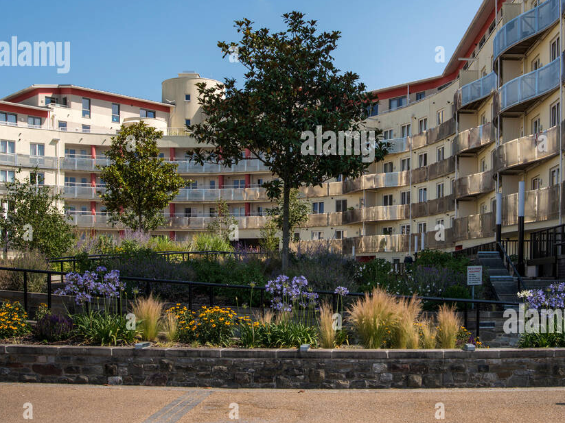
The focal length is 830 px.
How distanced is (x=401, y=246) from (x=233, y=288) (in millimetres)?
39806

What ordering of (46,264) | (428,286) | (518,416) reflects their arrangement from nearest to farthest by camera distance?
(518,416)
(428,286)
(46,264)

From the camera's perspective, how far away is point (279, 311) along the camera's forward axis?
42.7 ft

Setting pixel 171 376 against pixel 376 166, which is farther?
pixel 376 166

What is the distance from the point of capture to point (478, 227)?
4147cm

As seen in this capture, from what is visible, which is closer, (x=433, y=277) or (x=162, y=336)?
(x=162, y=336)

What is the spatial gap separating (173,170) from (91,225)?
30.1 meters

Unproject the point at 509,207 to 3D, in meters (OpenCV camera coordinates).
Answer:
(9.43, -0.16, 33.75)

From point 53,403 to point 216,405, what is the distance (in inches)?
75.5

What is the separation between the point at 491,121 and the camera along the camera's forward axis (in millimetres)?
39962

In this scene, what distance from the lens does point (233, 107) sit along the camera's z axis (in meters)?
21.0

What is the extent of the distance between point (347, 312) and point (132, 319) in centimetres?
423

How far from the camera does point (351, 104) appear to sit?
21388 millimetres

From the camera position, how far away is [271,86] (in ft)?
68.2

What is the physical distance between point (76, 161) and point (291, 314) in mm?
61594

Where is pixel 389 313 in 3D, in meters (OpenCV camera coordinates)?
(1.54, 1.47, 11.84)

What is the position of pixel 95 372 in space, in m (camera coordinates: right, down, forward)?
(-2.51, 2.17, 11.46)

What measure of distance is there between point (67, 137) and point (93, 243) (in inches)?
1600

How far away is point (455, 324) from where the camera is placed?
1174 cm

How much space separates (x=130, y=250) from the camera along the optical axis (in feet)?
77.0

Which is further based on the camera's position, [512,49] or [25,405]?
[512,49]

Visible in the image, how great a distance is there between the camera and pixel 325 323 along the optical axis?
11.7 metres

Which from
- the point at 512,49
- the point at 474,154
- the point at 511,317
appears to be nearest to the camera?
the point at 511,317
